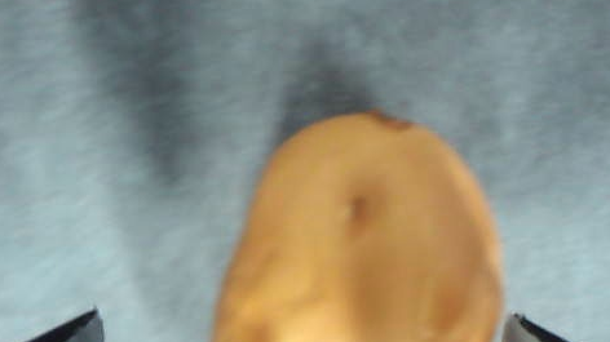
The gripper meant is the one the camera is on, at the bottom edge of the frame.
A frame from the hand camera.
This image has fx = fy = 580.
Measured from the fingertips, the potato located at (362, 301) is 2 centimeters away.
